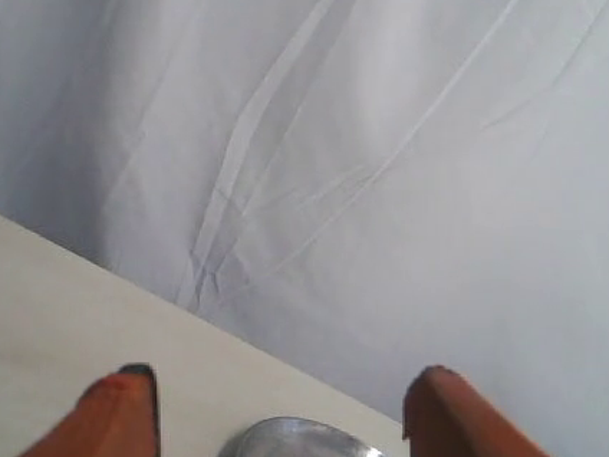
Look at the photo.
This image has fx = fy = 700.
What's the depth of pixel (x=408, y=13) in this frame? about 71.5 cm
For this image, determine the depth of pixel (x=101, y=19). about 68.5 cm
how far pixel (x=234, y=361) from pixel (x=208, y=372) about 5.1 cm
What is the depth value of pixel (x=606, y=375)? about 83.7 cm
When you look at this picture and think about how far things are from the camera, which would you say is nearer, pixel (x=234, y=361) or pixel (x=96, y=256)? pixel (x=234, y=361)
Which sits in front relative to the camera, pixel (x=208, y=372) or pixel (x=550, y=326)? pixel (x=208, y=372)
